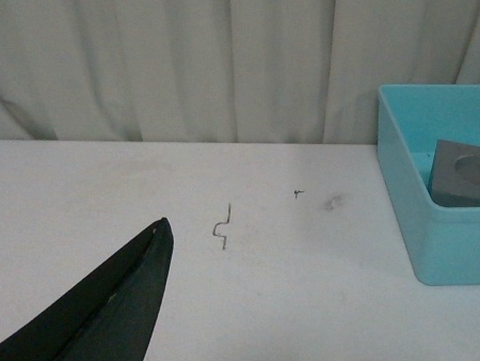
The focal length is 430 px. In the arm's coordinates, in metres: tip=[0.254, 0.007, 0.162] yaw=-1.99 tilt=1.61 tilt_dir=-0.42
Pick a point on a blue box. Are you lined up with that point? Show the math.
Blue box: at (461, 245)
Going straight down, the gripper lands: below the picture
Offset right in the picture ≈ 0.140 m
Offset up in the picture ≈ 0.198 m
Picture right, in the arm's axes = (cos(yaw), sin(yaw)) = (cos(-1.99), sin(-1.99)) = (-0.407, -0.913)
Picture up, in the arm's axes = (-sin(yaw), cos(yaw)) = (0.913, -0.407)
Move = offset right · picture right + offset up · picture up = 0.140 · (-0.407, -0.913) + 0.198 · (0.913, -0.407) = (0.124, -0.208) m
Goal = tip + move = (0.254, 0.007) + (0.124, -0.208) = (0.378, -0.201) m
Distance to move = √(0.124² + (-0.208)²) = 0.242 m
Lined up (within 0.02 m)? 0.242 ≥ 0.02, so no
